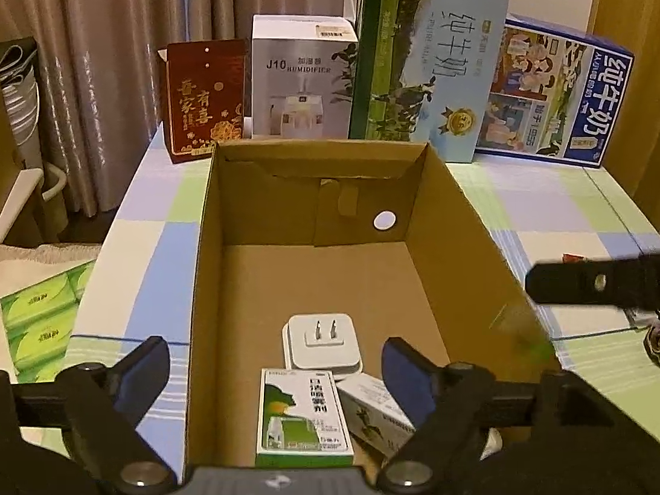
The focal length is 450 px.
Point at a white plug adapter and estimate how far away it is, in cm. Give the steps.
Position in the image: (321, 341)
Edges: (283, 346), (357, 343)
Span in the image = √((357 − 283)² + (346 − 343)²) = 74 px
Real span ≈ 6.2 cm
Depth = focal length × real span ÷ span in the image = 450 × 6.2 ÷ 74 = 37.7 cm
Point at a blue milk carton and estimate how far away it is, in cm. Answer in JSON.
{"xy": [555, 93], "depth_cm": 59.5}
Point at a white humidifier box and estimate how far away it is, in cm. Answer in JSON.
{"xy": [303, 78], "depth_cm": 55.7}
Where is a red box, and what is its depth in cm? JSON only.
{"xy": [203, 99], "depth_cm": 57.7}
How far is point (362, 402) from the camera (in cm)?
28.1
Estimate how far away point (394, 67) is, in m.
0.548
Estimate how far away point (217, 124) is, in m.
0.604
